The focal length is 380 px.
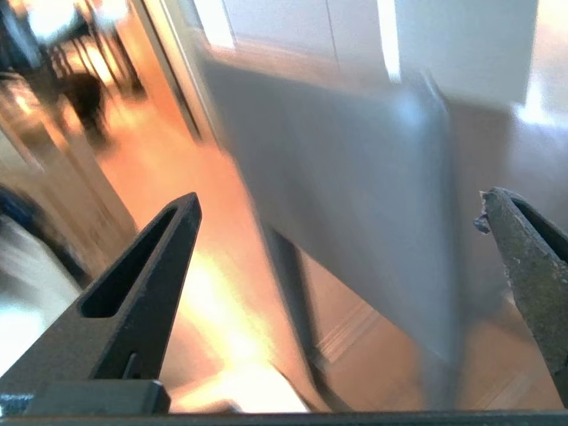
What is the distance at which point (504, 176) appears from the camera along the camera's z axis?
1.397ft

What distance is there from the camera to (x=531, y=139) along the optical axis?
0.47 meters

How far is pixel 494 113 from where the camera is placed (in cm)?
53.5

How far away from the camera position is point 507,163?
1.452ft

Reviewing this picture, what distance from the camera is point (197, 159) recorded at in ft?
6.17

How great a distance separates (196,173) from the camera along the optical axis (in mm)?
1781

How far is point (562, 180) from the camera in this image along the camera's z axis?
15.88 inches

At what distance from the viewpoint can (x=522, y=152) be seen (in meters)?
0.45
